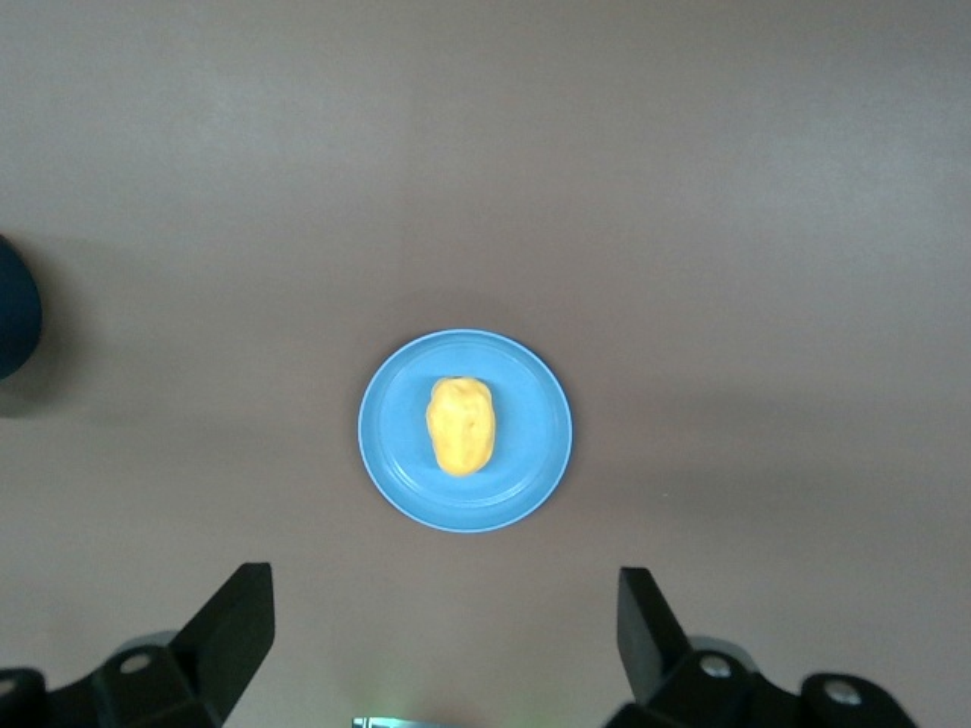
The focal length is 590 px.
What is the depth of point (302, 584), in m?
0.61
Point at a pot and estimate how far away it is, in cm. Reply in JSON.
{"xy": [12, 325], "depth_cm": 52.1}
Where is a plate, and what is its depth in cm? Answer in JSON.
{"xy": [539, 457], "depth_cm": 56.8}
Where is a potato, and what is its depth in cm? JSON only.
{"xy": [463, 426], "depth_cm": 51.3}
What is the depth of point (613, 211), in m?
0.52
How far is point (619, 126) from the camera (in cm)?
50.2
